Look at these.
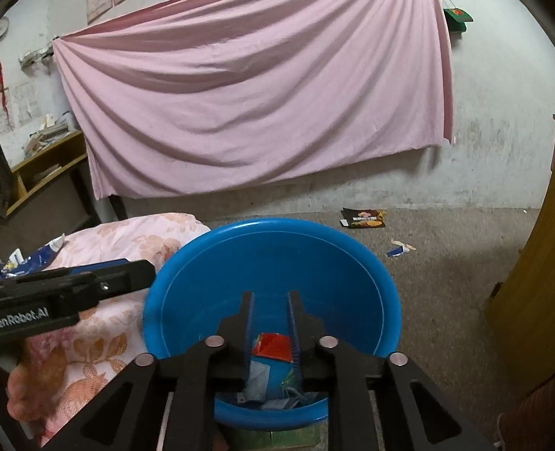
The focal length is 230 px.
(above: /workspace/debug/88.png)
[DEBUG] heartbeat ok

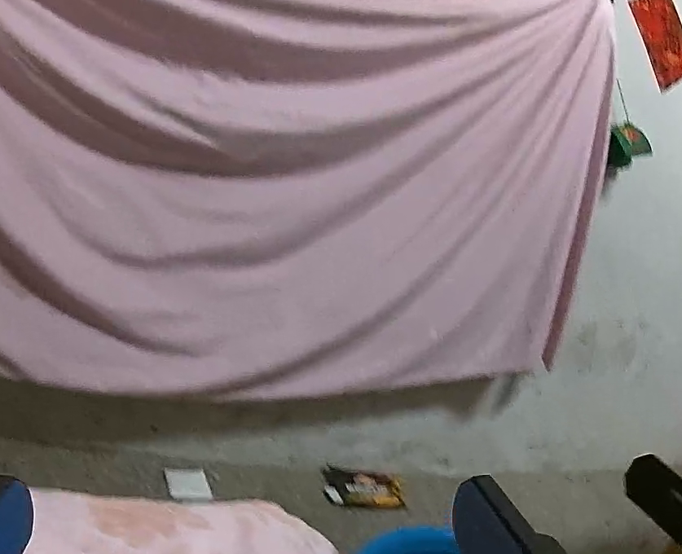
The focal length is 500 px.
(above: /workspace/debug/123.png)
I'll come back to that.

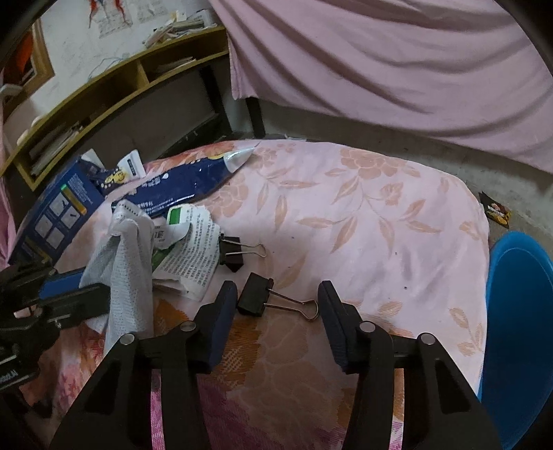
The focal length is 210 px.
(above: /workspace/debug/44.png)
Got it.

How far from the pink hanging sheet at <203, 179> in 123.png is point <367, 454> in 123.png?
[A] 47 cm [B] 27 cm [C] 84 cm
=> C
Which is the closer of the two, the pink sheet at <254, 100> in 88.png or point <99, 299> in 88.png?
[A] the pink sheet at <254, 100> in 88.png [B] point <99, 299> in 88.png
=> B
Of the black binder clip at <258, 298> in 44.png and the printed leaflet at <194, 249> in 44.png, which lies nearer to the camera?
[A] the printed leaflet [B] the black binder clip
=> B
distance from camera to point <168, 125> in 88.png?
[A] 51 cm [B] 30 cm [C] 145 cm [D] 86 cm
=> D
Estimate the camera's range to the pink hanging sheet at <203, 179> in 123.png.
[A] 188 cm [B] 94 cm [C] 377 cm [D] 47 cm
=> B
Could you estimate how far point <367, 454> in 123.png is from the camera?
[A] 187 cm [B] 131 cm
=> B
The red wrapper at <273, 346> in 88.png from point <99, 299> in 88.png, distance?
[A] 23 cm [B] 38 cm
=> B
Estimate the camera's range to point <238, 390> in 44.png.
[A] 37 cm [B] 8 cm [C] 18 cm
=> B
